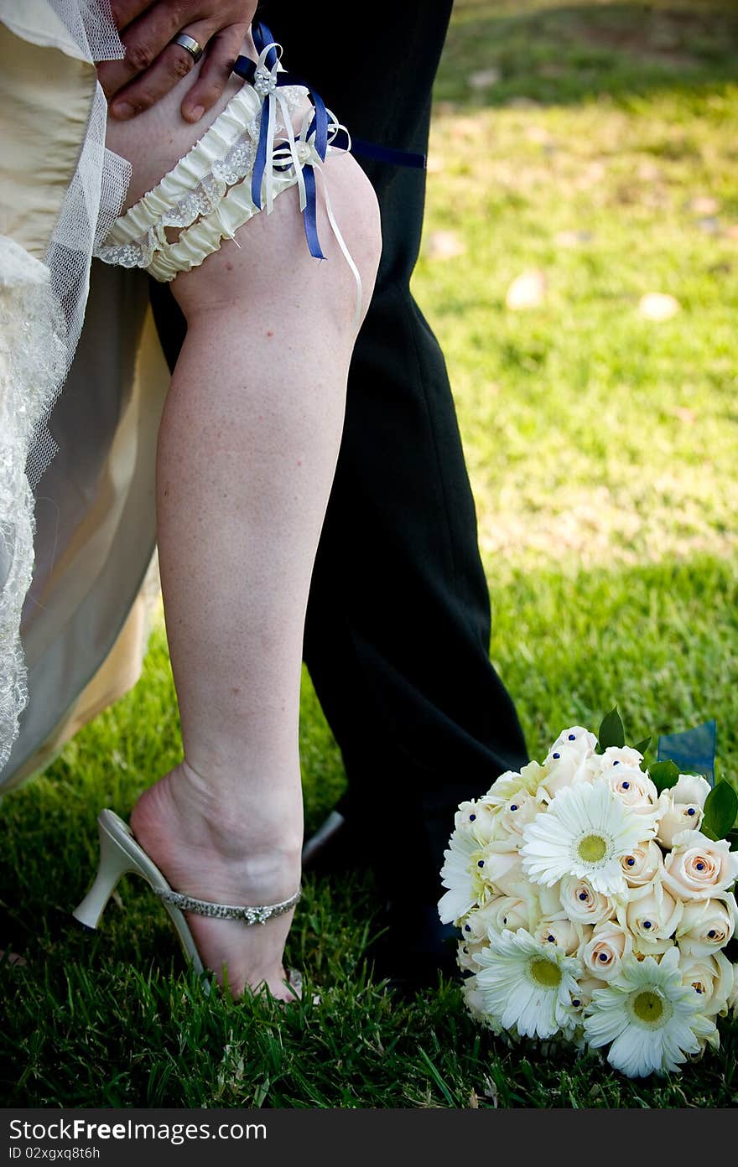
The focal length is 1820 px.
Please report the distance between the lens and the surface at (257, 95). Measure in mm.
1147 millimetres.
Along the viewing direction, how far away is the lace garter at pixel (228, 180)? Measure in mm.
Estimated at 1137 millimetres.
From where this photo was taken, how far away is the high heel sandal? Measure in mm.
The high heel sandal sits about 1241 millimetres away.
